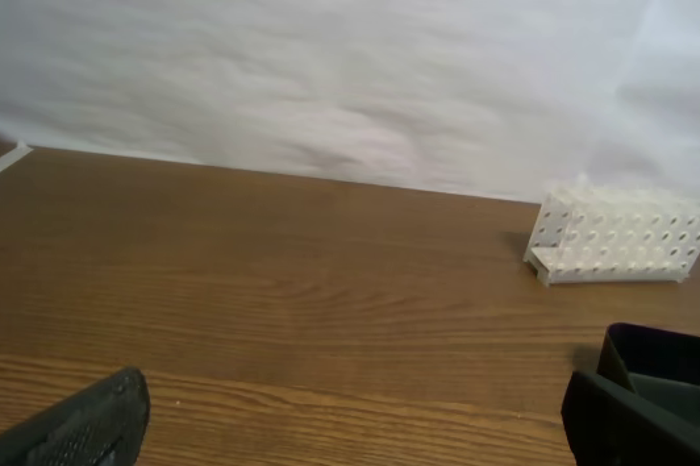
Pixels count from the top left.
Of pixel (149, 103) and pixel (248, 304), pixel (149, 103) is higher.
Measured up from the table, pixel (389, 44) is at 19.4 cm.
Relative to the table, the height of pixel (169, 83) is 11.5 cm.
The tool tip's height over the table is 17.6 cm.
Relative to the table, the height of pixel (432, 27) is 21.8 cm.
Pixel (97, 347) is 0.0 cm above the table.
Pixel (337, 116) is 9.4 cm above the table.
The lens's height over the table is 25.5 cm.
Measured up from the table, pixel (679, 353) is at 2.8 cm.
